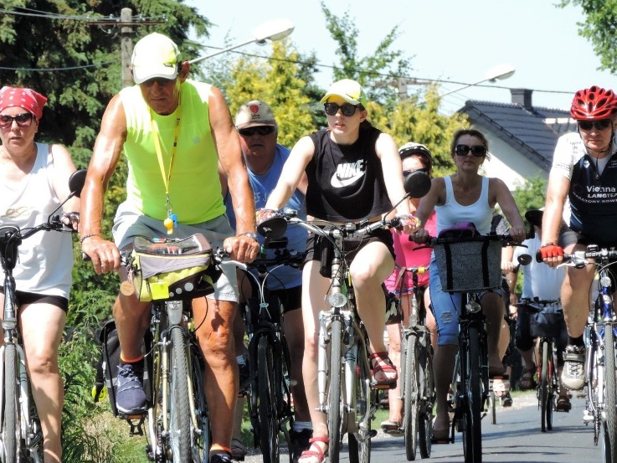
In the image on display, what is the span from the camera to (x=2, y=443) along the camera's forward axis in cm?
1506

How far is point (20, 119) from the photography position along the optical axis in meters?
16.2

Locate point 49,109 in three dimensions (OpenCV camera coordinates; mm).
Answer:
(-5933, -2803, 69306)

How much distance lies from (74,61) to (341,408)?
5337 cm

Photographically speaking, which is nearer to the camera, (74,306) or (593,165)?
(593,165)

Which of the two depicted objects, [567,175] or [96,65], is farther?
[96,65]

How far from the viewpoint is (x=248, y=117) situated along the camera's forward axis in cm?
1930

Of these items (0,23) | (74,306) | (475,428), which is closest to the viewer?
(475,428)

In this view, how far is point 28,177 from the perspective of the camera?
1636cm

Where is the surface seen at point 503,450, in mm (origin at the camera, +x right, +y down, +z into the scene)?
(1581, 1771, 24503)

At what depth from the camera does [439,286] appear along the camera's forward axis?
70.8 feet

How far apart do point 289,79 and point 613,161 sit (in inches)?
1906

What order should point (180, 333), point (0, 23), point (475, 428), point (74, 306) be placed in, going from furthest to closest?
point (0, 23), point (74, 306), point (475, 428), point (180, 333)

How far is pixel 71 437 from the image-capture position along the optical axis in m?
20.4

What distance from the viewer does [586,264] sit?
1692cm

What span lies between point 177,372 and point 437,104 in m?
59.7

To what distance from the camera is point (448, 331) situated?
21.8m

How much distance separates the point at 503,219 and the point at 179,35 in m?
46.0

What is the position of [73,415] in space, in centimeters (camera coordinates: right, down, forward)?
(-159, 125, 2045)

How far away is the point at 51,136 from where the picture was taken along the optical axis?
226ft

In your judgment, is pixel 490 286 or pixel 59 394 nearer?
pixel 59 394

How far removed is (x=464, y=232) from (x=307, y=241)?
411 centimetres

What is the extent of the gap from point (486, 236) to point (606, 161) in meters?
3.56
